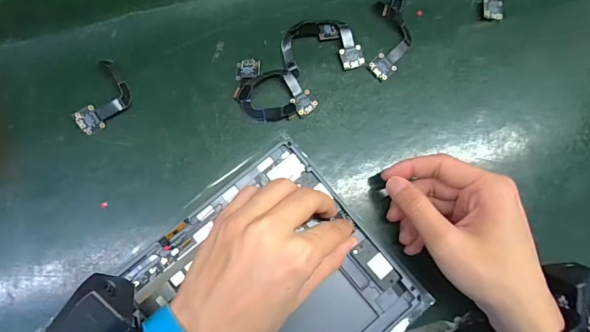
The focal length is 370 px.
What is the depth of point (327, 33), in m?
0.34
